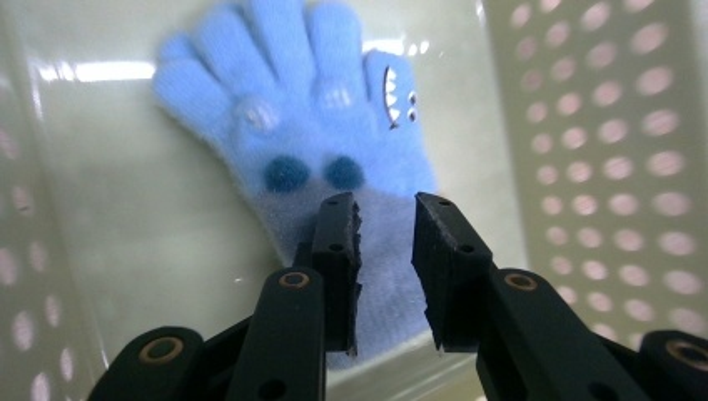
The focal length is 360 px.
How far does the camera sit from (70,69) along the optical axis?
11.5cm

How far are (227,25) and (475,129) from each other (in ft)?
0.404

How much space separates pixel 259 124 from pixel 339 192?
35 millimetres

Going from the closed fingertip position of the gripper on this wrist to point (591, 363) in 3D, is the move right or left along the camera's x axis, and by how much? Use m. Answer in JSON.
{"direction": "right", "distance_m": 0.022}

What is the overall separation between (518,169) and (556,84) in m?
0.045

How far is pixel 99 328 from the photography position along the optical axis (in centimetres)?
11.9

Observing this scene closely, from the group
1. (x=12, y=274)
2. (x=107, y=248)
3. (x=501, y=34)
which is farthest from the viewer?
(x=501, y=34)

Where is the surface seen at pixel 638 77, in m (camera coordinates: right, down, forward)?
(0.105, -0.046, 0.133)

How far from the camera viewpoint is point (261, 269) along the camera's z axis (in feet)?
0.466

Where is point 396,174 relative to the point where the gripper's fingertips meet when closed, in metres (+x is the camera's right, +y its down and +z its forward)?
(0.005, -0.017, 0.013)

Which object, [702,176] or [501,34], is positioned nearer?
[702,176]

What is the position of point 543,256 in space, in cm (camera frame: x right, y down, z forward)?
(9.7, 2.8, 18.4)

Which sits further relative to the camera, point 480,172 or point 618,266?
point 480,172

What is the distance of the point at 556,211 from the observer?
0.172 metres

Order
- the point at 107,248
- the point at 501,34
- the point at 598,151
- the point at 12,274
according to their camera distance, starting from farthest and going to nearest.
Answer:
the point at 501,34, the point at 598,151, the point at 107,248, the point at 12,274

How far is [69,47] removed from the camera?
0.115 meters

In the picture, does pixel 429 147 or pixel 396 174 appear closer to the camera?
pixel 396 174

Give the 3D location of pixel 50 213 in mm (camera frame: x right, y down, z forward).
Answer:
(-94, 4, 111)

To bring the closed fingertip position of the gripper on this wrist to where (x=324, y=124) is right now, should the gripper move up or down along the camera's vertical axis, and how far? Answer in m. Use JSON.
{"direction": "up", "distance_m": 0.034}

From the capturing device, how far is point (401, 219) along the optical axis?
11.9 centimetres

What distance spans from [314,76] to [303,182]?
4.8 cm

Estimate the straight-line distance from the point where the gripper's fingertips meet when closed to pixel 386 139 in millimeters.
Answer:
39

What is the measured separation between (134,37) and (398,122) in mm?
97

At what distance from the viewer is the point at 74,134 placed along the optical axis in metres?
0.115

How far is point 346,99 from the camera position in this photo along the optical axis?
131 mm

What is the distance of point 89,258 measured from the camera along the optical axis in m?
0.118

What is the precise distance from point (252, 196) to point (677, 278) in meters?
0.157
